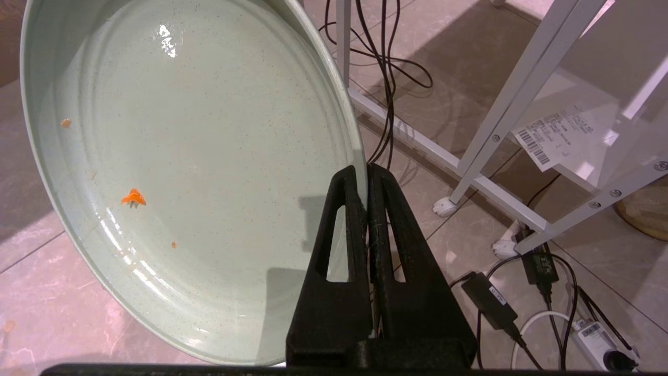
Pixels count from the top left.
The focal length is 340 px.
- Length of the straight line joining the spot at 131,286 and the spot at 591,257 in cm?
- 95.5 cm
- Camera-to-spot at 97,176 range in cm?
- 19.5 cm
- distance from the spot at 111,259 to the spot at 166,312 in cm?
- 4.5 cm
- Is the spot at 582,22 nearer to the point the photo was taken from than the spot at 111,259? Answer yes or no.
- no
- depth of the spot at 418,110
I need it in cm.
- 97.4 cm
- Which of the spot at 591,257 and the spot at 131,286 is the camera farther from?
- the spot at 591,257
